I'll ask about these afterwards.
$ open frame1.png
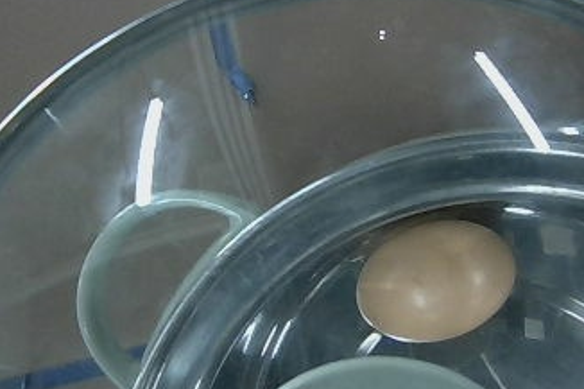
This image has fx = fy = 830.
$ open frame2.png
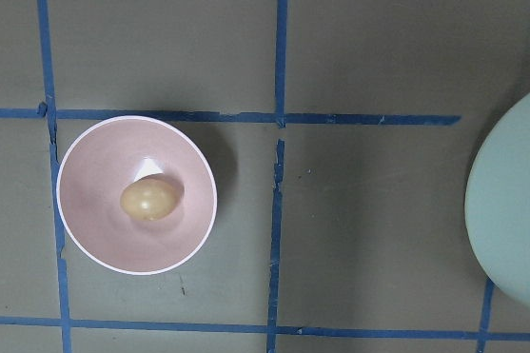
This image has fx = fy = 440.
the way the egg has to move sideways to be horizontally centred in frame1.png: left.
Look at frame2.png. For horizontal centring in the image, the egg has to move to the right.
